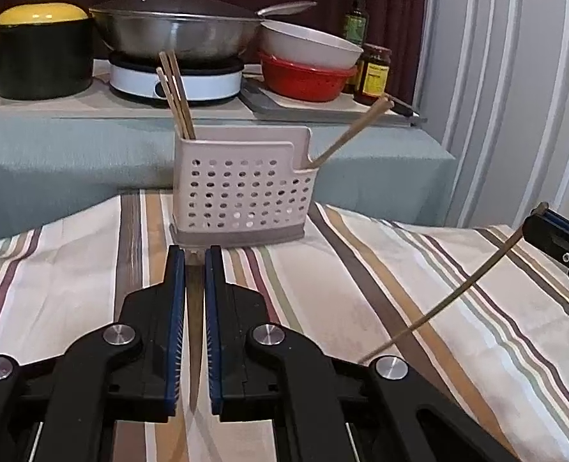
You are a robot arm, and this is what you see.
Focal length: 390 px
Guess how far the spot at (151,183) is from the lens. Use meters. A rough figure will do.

I'd estimate 0.59 meters.

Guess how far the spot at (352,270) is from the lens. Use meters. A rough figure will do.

Its depth is about 0.53 meters.

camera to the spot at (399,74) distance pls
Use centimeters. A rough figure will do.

About 105 centimeters.

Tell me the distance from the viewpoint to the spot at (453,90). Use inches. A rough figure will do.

Its depth is about 41 inches.

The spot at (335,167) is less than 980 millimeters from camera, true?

Yep

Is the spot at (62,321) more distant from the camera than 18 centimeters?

Yep

